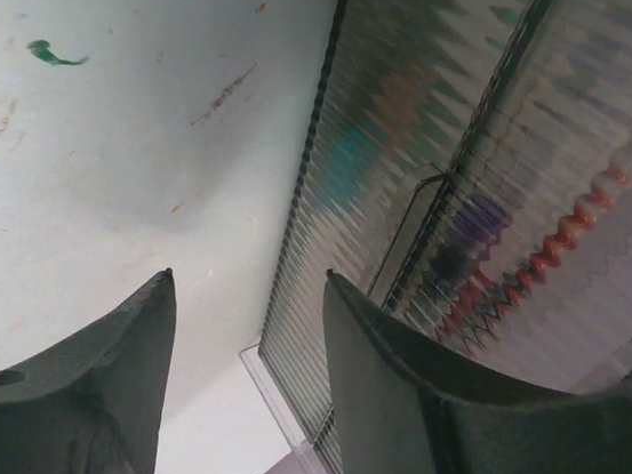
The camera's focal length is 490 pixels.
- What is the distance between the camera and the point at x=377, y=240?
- around 14.6 cm
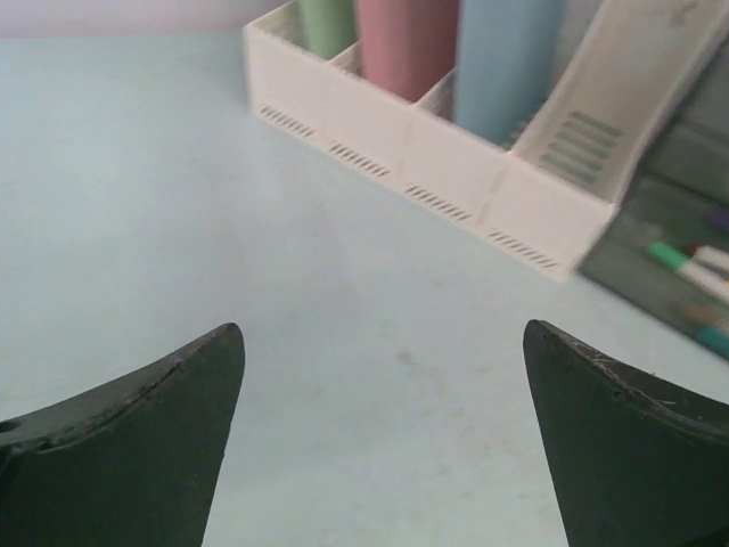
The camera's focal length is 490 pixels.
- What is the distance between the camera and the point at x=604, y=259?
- around 41.5 cm
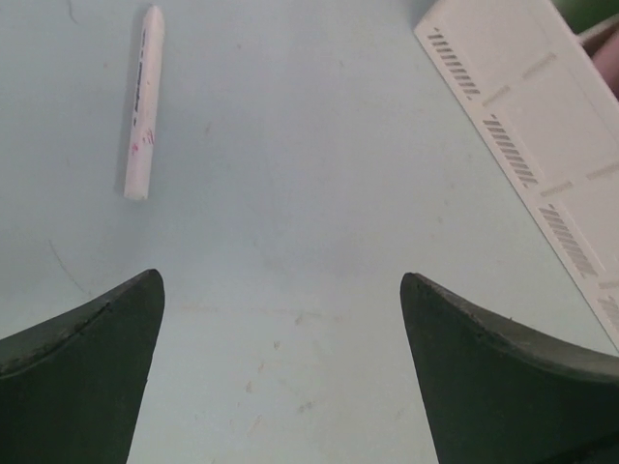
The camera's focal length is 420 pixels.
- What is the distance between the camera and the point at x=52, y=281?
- around 19.9 cm
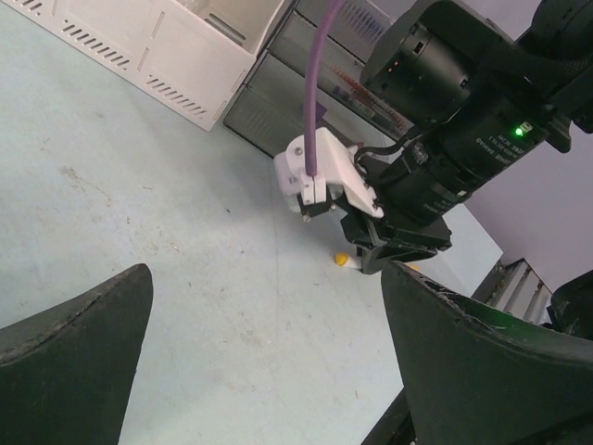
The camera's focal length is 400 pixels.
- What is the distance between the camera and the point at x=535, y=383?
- around 6.6 cm
